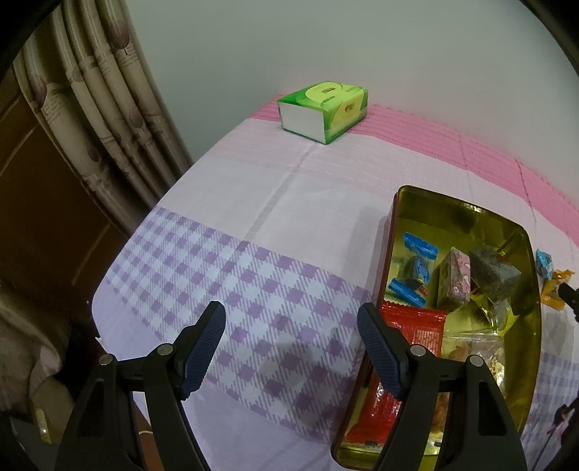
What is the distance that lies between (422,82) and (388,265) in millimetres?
429

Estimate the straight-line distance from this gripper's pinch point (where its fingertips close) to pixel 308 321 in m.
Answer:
0.075

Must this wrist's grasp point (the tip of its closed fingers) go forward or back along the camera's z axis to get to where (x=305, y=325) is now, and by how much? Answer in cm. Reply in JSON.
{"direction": "forward", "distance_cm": 6.2}

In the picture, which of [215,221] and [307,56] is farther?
[307,56]

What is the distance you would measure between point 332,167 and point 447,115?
32.8 centimetres

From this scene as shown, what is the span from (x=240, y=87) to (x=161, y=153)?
53.5cm

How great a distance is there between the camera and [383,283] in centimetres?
15.5

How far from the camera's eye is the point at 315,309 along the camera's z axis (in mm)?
199

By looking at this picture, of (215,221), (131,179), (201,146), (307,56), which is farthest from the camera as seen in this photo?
(201,146)

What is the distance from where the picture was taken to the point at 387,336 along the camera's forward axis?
80 millimetres

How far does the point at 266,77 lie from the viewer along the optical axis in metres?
0.467

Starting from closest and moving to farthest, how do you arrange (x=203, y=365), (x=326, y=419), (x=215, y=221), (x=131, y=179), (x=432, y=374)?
(x=432, y=374), (x=203, y=365), (x=326, y=419), (x=215, y=221), (x=131, y=179)

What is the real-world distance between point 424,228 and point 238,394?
0.868 ft

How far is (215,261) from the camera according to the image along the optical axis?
0.244 metres

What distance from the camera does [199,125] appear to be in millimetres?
742

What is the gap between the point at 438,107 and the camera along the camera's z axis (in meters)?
0.328

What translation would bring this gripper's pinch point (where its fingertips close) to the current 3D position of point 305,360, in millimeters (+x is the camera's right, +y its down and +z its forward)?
(14, 66, 45)

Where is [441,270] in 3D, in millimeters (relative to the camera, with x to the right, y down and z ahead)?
(157, 26, 191)

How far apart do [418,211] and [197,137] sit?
907mm

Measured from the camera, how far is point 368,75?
1.167 ft

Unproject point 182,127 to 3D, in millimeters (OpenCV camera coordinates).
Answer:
(-471, -513, 791)

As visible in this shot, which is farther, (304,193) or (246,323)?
(304,193)

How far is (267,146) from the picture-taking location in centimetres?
35.4

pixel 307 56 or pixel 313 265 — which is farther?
pixel 307 56

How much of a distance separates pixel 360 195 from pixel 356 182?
0.081 feet

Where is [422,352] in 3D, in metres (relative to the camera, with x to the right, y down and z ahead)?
(0.050, 0.041, 0.066)

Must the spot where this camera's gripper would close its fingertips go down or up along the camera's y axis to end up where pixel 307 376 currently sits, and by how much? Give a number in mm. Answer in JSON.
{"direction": "down", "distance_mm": 79}
